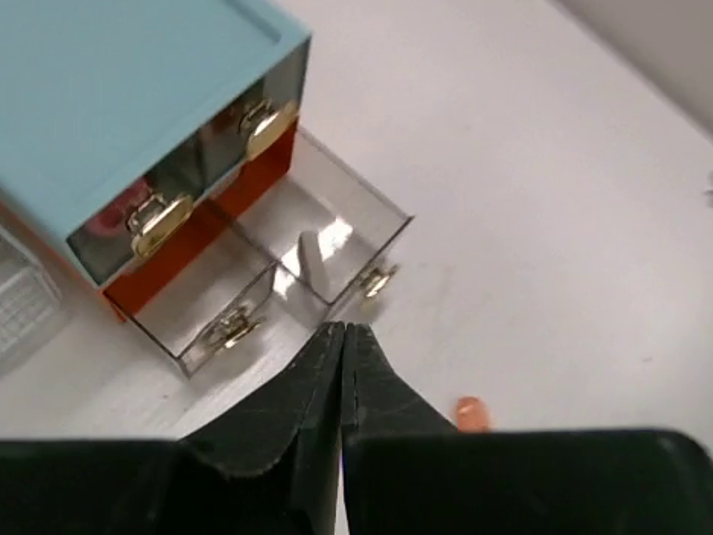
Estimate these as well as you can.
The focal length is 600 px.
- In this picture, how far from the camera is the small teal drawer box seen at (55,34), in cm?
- Looks like 28.8 cm.
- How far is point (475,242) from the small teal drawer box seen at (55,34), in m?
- Straight line: 0.305 m.
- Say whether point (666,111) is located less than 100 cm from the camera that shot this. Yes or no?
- yes
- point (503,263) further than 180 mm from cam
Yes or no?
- yes
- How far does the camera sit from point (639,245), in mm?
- I'd estimate 482 mm.
